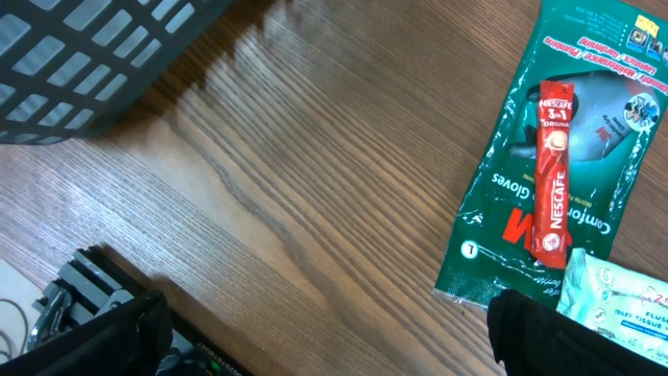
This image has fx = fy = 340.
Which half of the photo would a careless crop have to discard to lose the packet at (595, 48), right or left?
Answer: right
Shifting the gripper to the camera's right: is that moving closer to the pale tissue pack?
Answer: yes
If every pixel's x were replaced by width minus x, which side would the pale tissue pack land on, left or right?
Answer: left
